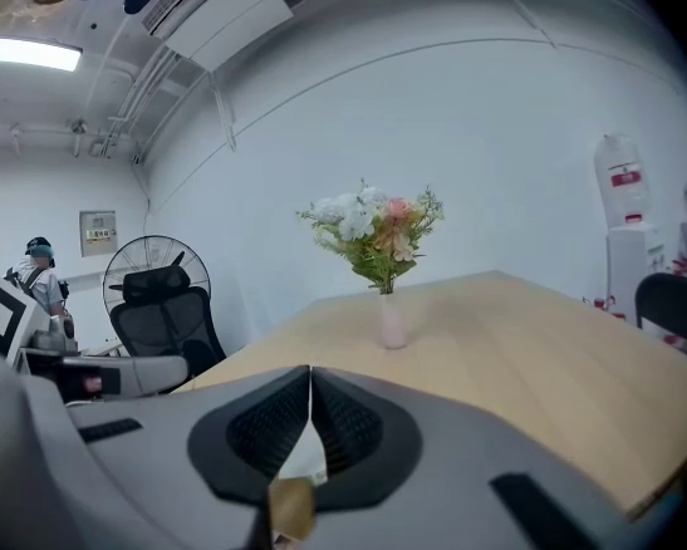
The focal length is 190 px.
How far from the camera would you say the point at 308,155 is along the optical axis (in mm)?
1018

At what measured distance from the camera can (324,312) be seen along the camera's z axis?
0.81 metres

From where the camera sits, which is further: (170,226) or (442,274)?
(170,226)

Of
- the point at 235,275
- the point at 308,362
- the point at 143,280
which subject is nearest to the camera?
the point at 308,362

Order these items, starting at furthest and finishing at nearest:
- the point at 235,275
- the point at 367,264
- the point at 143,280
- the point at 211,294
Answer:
the point at 211,294 → the point at 235,275 → the point at 143,280 → the point at 367,264

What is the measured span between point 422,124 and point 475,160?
32.1cm

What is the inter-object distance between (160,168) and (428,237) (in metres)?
2.90

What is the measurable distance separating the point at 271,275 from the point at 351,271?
1.789 ft

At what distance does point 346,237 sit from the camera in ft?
1.01

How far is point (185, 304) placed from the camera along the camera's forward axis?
77.5 centimetres

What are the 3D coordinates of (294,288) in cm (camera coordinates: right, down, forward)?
(-31.1, 8.5, 117.2)

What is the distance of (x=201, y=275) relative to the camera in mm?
1069

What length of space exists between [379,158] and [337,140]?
0.28 meters

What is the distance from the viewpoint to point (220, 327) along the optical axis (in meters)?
1.46

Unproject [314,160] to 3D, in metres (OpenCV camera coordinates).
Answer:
(-0.155, -0.683, 1.011)

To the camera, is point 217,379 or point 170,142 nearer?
point 217,379

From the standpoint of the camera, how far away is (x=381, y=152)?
0.91m

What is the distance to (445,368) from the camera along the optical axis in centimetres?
29.8

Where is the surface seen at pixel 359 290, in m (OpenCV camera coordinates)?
(0.091, 0.087, 1.054)

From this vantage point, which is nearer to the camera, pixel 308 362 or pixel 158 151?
pixel 308 362

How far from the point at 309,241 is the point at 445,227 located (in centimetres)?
73.4

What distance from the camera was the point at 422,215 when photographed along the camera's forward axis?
30.5 cm

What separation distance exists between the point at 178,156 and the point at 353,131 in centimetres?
189.9
